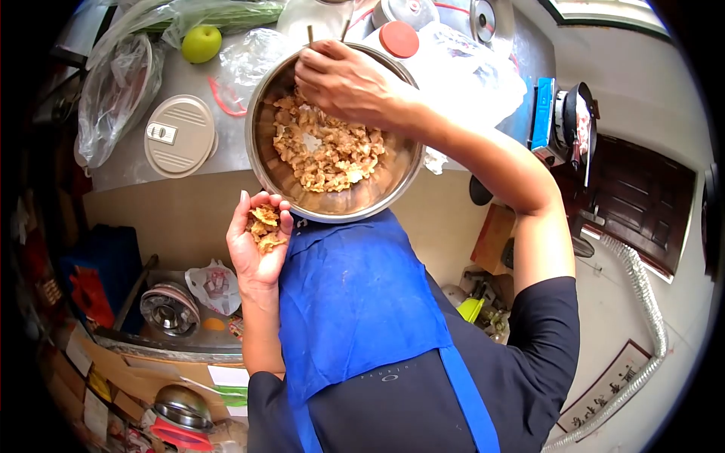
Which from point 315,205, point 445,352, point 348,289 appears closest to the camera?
point 445,352

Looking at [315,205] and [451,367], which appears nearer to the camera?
[451,367]

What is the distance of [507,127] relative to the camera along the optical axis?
691 mm

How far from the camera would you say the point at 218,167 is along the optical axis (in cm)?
42.8

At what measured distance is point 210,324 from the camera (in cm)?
108.0

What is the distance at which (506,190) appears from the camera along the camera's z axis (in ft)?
0.876

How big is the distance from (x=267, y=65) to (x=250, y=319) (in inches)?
17.81

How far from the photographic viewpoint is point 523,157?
0.244m

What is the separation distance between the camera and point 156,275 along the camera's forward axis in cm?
97.8

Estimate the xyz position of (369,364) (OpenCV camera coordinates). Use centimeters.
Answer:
(0.5, 15.2, 21.6)

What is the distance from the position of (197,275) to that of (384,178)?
3.358ft

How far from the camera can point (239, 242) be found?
282 mm

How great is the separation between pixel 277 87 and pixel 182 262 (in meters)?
1.206

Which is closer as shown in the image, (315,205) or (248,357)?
(248,357)

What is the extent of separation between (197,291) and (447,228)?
1838 millimetres

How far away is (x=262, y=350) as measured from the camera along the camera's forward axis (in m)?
0.335

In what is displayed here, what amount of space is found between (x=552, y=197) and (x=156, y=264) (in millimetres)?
1729

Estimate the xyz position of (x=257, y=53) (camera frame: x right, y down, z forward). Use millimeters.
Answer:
(-207, -326, 326)

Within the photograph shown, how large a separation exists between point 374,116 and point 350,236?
21.5 cm

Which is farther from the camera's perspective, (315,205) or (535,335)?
(315,205)

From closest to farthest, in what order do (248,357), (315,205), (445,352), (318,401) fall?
(318,401) < (445,352) < (248,357) < (315,205)

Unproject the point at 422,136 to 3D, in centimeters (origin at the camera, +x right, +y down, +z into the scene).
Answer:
(6.8, -10.1, 25.7)

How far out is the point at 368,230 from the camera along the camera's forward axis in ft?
1.398
